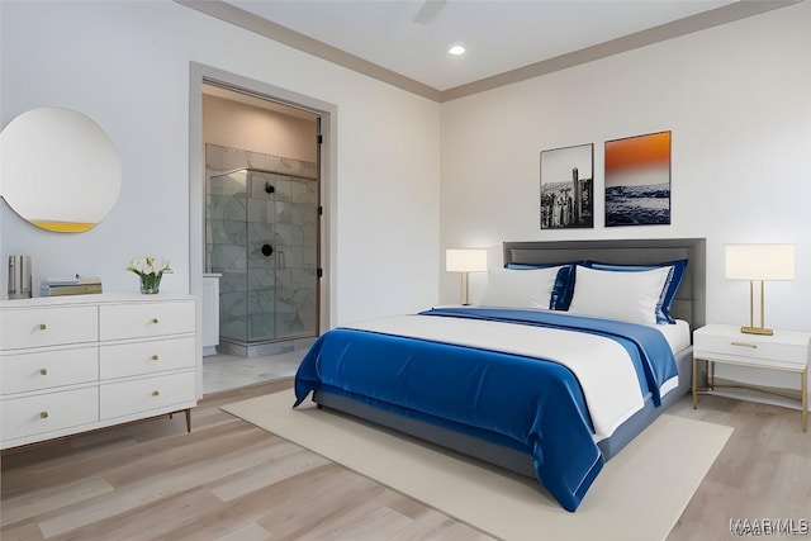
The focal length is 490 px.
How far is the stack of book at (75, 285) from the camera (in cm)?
277.9
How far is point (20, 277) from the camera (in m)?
2.656
